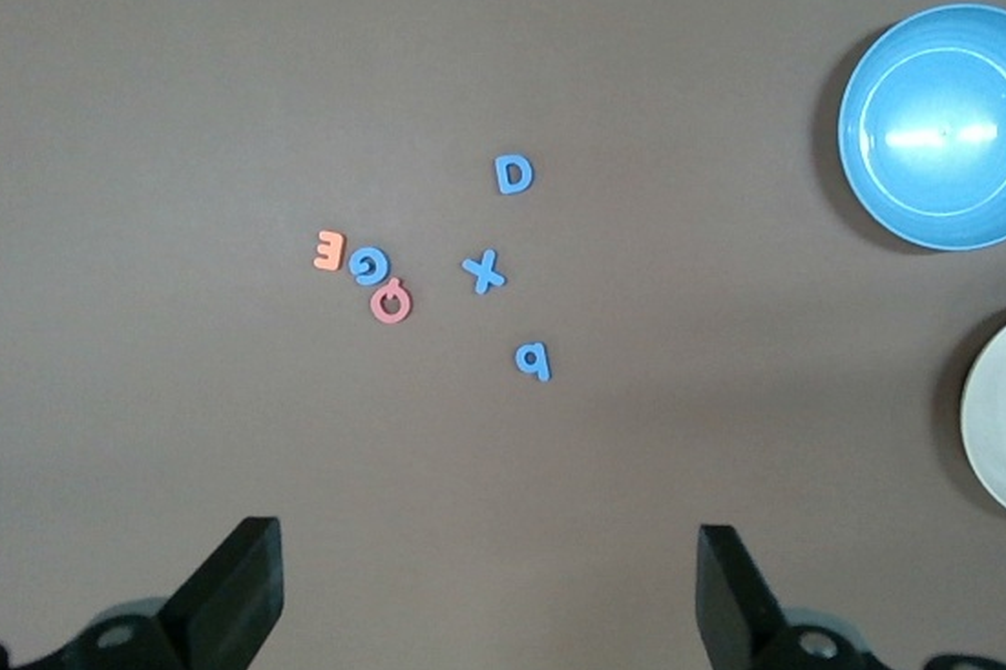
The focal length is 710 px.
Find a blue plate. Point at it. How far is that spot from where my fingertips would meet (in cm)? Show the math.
Where the fingertips would meet: at (490, 558), depth ≈ 16.4 cm
Blue plate: at (961, 104), depth ≈ 58.7 cm
Ahead = object depth - fingertip depth = 58.7 - 16.4 = 42.3 cm
Right of the fingertips ≈ 36.7 cm
Down from the fingertips ≈ -21.8 cm
Distance = √(ahead² + right² + down²) = √(42.3² + 36.7² + (-21.8)²) = 60.1 cm
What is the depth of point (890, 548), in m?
0.620
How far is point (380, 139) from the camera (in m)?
0.601
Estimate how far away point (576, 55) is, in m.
0.594
